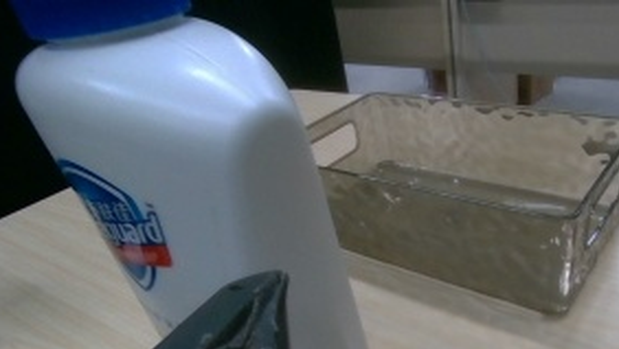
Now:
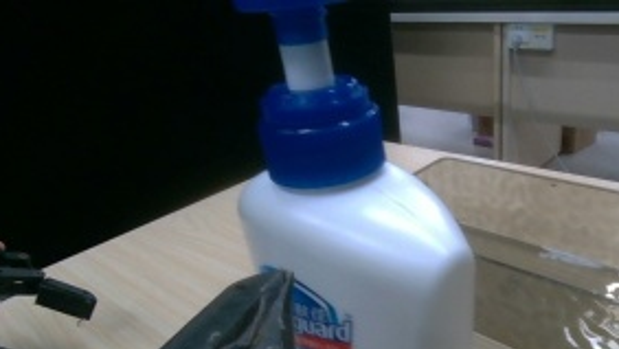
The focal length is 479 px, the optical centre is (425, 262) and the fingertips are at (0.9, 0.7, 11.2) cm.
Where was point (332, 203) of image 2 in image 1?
[108, 56]
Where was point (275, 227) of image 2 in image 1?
[43, 97]
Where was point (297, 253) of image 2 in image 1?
[71, 127]
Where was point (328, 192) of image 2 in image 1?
[99, 42]
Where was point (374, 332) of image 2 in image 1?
[184, 224]
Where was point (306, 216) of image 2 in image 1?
[73, 75]
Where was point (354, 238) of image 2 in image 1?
[129, 94]
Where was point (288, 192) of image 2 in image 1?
[52, 49]
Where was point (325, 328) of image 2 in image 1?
[135, 229]
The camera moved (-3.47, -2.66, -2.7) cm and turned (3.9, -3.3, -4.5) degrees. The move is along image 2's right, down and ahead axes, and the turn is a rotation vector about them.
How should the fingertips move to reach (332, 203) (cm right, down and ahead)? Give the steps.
Same point in image 1: (108, 56)
Lens distortion: small
Corrected for the turn = (108, 56) rotated by (-3.9, 3.3, 4.5) degrees = (169, 78)
Parallax in x = 169 − 332 = -163 px
Pixels from centre = 169 − 425 = -256 px
Depth = (focal length × move right − pixels from centre × move ahead) / parallax = (479 × (-3.47) − (-256) × (-2.7)) / (-163) = (-1662.13 − 691.2) / (-163) = -2353.33 / (-163) = 14.4 cm
Right of the camera = (x − centre x) × depth / focal length = (332 − 425) × 14.4 / 479 = -2.8 cm
Down from the camera = (y − centre y) × depth / focal length = (203 − 262) × 14.4 / 479 = -1.8 cm
From the fingertips = (right, down, depth) − fingertips = (-2.8, -1.8, 14.4) − (0.9, 0.7, 11.2) = (-3.7, -2.5, 3.2) cm
Is that point where the fingertips would close? no
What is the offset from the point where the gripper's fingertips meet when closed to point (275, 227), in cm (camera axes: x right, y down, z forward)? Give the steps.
Same point in image 1: (43, 97)
Lens distortion: small
Corrected for the turn = (43, 97) rotated by (-3.9, 3.3, 4.5) degrees = (106, 112)
Parallax in x = 106 − 275 = -169 px
Pixels from centre = 106 − 425 = -319 px
Depth = (focal length × move right − pixels from centre × move ahead) / parallax = (479 × (-3.47) − (-319) × (-2.7)) / (-169) = (-1662.13 − 861.3) / (-169) = -2523.43 / (-169) = 14.9 cm
Right of the camera = (x − centre x) × depth / focal length = (275 − 425) × 14.9 / 479 = -4.7 cm
Down from the camera = (y − centre y) × depth / focal length = (227 − 262) × 14.9 / 479 = -1.1 cm
From the fingertips = (right, down, depth) − fingertips = (-4.7, -1.1, 14.9) − (0.9, 0.7, 11.2) = (-5.6, -1.8, 3.7) cm
Is that point where the fingertips would close? no
